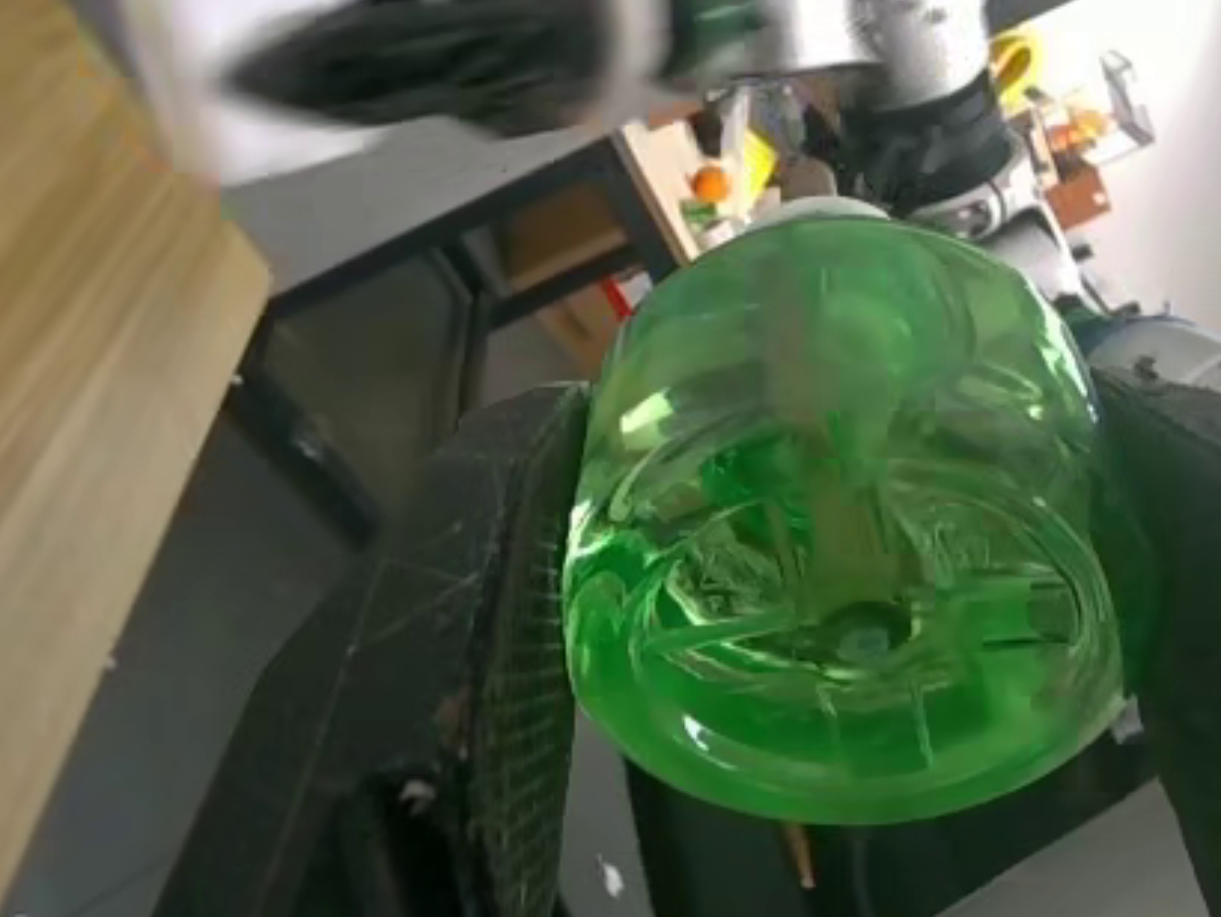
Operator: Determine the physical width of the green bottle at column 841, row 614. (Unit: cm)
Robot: approx. 3.9 cm
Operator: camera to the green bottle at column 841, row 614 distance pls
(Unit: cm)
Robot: approx. 9.0 cm
